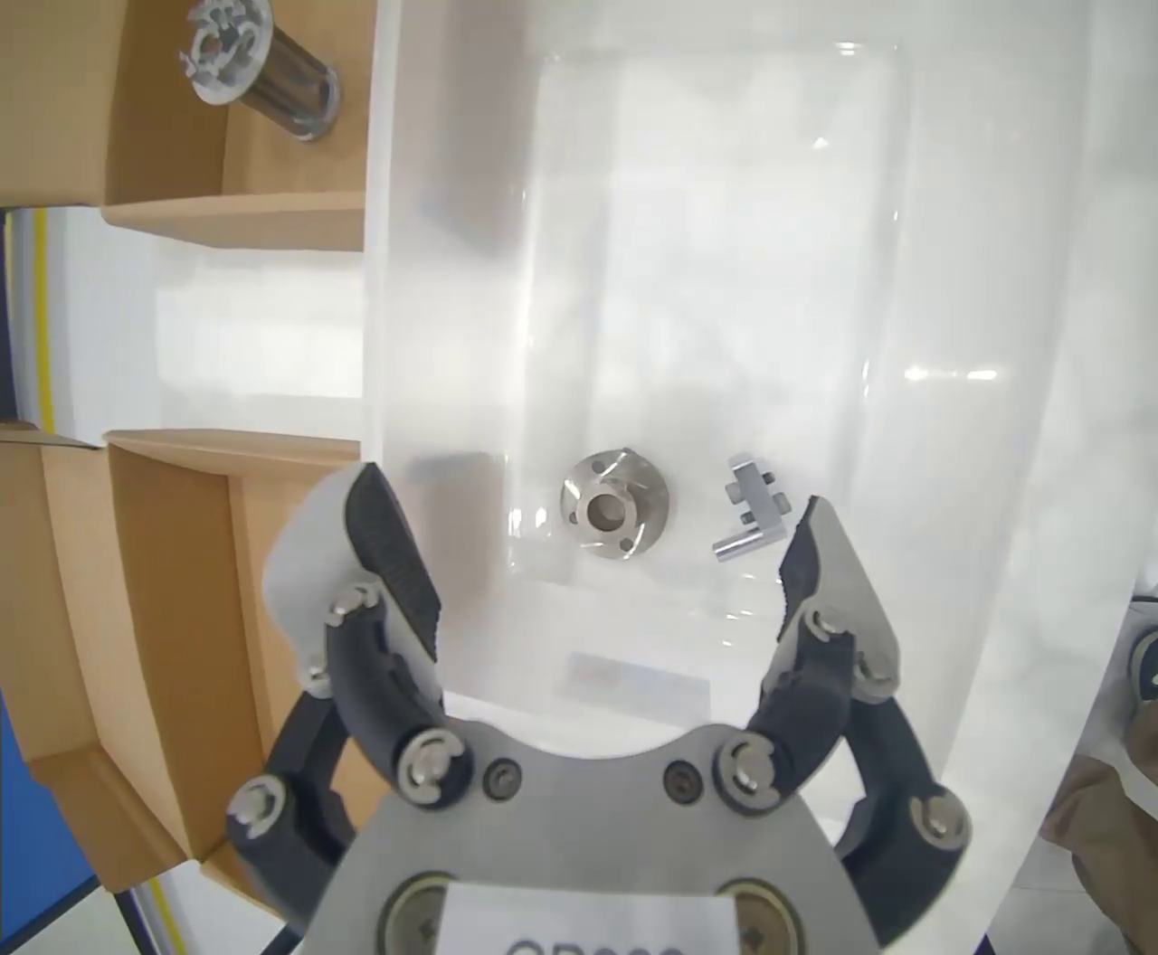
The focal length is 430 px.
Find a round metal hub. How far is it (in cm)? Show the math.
Pixel: (612, 498)
Endpoints: (584, 459), (648, 547)
Span in the image = √((648 − 584)² + (547 − 459)²) = 109 px
Real span ≈ 5.3 cm
Depth = focal length × real span / span in the image = 430 × 5.3 / 109 = 20.9 cm
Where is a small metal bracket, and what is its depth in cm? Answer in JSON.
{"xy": [754, 488], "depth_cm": 19.2}
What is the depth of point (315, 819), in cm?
7.0
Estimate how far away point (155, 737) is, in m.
0.267
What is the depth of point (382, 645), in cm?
7.9
